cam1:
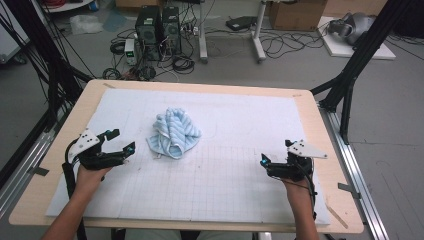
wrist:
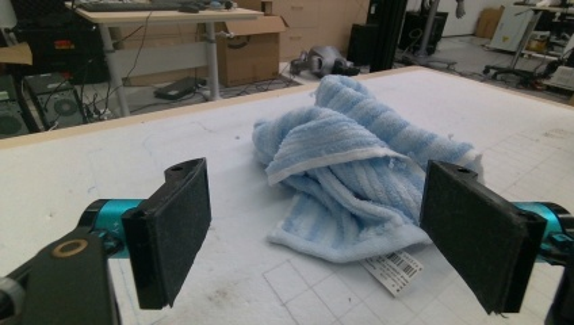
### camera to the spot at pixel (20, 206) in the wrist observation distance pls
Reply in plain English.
Around 22.4 centimeters.

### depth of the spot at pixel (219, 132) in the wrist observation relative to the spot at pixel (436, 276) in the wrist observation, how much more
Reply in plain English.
Estimated 15.8 centimeters.

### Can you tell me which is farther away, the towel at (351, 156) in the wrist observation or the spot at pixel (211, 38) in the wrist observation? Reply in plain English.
The spot at pixel (211, 38) in the wrist observation is farther.

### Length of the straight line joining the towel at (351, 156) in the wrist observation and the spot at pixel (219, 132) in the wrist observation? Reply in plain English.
Around 19.5 centimeters, point to point.

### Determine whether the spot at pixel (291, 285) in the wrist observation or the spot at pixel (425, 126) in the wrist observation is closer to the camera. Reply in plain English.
The spot at pixel (291, 285) in the wrist observation is nearer.

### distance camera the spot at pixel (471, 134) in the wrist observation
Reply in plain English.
It's roughly 37.9 centimeters from the lens.

